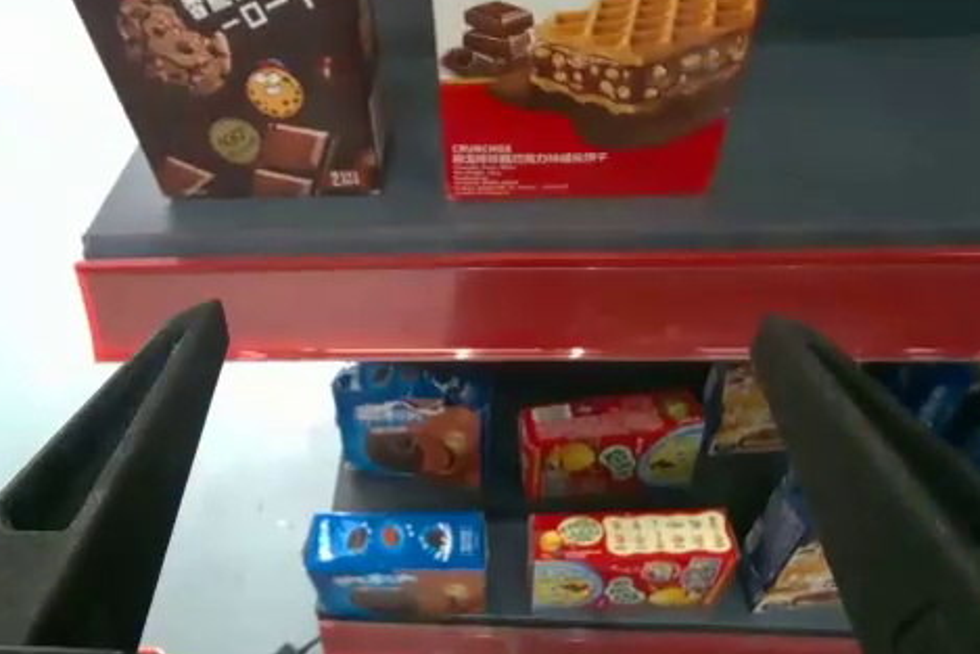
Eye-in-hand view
The red box at (x=617, y=561) — how long is it? Tell me briefly.
Answer:
Approximately 14.6 cm.
Estimate how far from the lens the red box at (x=617, y=561) is. Answer in a sentence.
Answer:
I'd say 49.9 cm.
